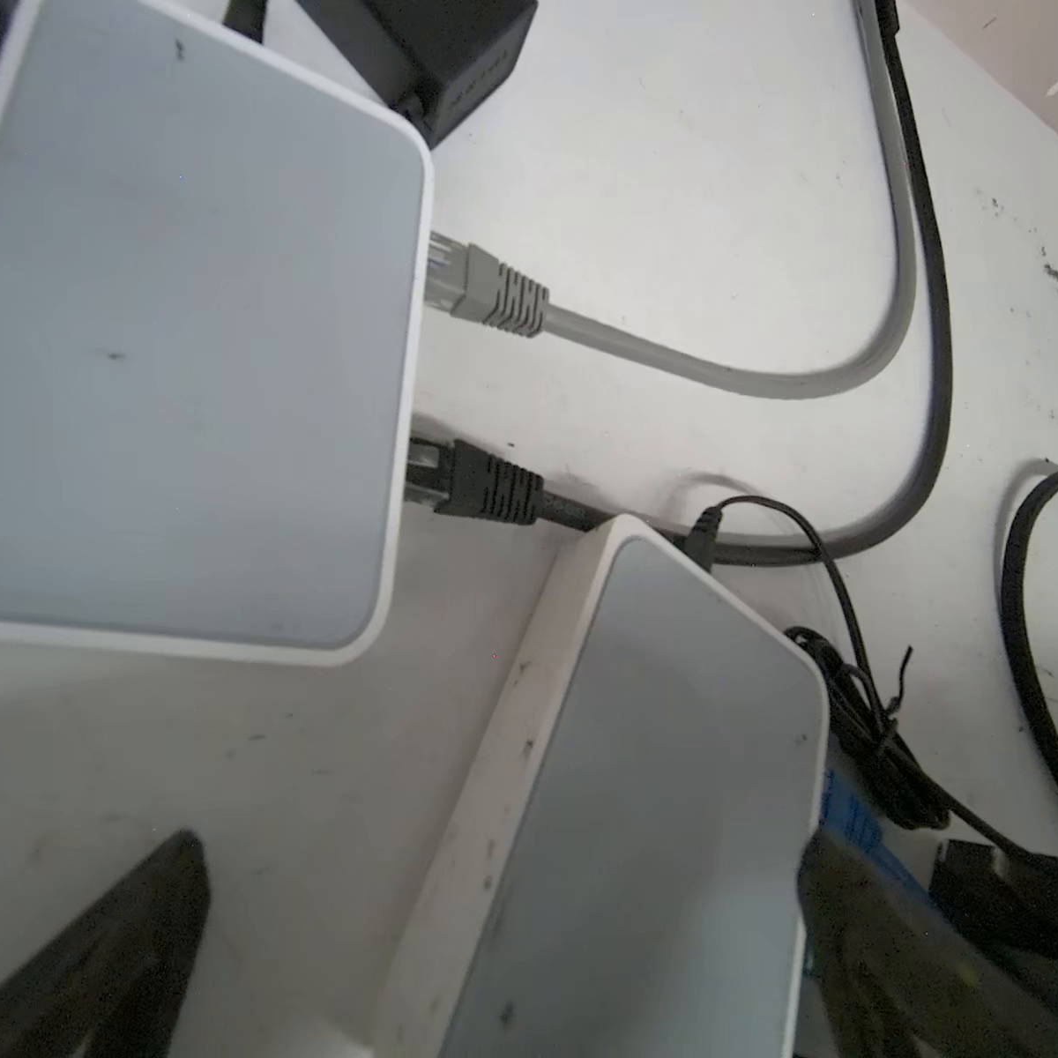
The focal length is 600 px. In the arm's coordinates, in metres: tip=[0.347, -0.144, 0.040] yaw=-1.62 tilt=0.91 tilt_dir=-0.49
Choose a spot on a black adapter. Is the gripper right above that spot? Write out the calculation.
Black adapter: at (430, 53)
Where the gripper would land: (471, 851)
Offset right in the image ≈ -0.018 m
Offset up in the image ≈ 0.152 m
Image right, in the arm's axes = (cos(yaw), sin(yaw)) = (cos(-1.62), sin(-1.62)) = (-0.049, -0.999)
Image up, in the arm's axes = (-sin(yaw), cos(yaw)) = (0.999, -0.049)
Move = offset right × image right + offset up × image up = -0.018 × (-0.049, -0.999) + 0.152 × (0.999, -0.049) = (0.153, 0.011) m
Goal = tip + move = (0.347, -0.144) + (0.153, 0.011) = (0.500, -0.133) m
Distance to move = √(0.153² + 0.011²) = 0.153 m
Lined up (within 0.02 m)? 0.153 ≥ 0.02, so no
